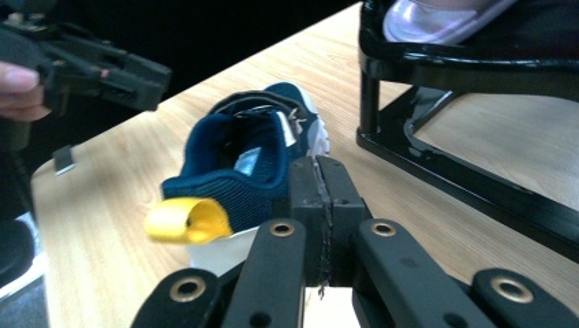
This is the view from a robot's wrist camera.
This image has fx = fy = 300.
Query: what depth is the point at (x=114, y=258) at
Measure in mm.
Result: 240
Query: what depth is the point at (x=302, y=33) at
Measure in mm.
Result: 495
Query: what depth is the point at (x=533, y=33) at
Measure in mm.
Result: 159
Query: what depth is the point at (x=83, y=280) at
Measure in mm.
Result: 230
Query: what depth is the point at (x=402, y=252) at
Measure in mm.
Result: 62
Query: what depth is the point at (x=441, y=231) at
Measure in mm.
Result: 207
